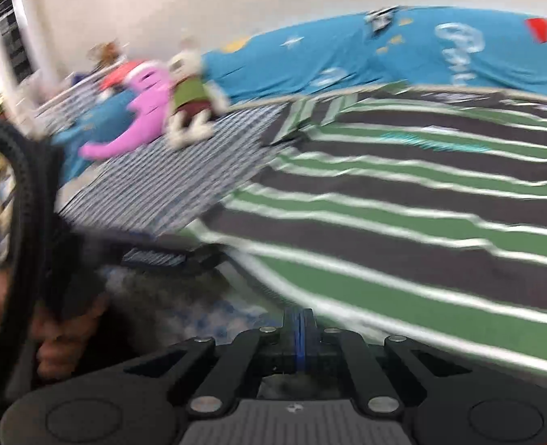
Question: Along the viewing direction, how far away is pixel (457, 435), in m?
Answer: Approximately 0.038 m.

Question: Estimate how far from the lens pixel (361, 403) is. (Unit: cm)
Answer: Approximately 5.3 cm.

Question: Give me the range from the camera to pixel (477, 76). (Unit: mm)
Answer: Approximately 429 mm.

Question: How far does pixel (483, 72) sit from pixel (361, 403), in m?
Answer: Approximately 0.620 m.

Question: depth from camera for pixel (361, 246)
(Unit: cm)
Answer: Approximately 25.5 cm.

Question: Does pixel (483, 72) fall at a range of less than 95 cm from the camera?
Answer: Yes.

